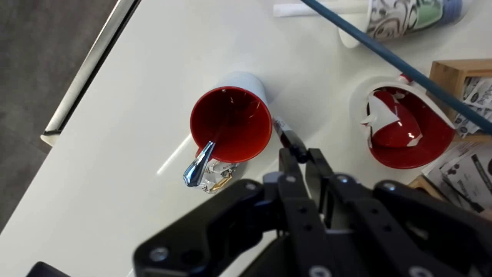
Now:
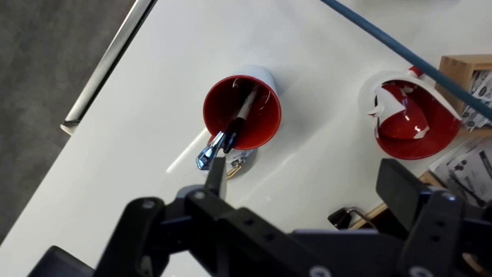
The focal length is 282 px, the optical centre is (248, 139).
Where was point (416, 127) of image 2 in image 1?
[409, 133]
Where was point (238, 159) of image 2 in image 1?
[228, 169]
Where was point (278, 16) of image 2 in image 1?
[265, 21]
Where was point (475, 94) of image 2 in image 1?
[467, 101]
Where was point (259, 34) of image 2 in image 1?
[247, 39]
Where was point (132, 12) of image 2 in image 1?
[112, 17]
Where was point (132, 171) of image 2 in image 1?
[118, 183]
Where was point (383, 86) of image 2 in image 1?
[374, 93]
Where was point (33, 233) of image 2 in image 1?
[15, 248]
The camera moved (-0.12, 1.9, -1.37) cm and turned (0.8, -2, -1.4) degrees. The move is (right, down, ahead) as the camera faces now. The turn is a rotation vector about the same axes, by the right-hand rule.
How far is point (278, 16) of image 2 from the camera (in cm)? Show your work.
In image 1: (265, 21)
Lens distortion: small
With the camera's turn undone = (265, 21) rotated by (-0.8, 2, 1.4) degrees = (278, 26)
Parallax in y = 26 − 16 = 10 px
Pixels from centre = 26 − 139 = -113 px
Depth = (focal length × move down − pixels from centre × move ahead) / parallax = (282 × 1.9 − (-113) × (-1.37)) / 10 = (535.8 − 154.81) / 10 = 380.99 / 10 = 38.1 cm
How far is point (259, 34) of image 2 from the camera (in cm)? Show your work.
In image 1: (247, 39)
Lens distortion: small
With the camera's turn undone = (247, 39) rotated by (-0.8, 2, 1.4) degrees = (259, 43)
Parallax in y = 43 − 34 = 9 px, too small to triangulate
Depth by eye ≈ 38.6 cm
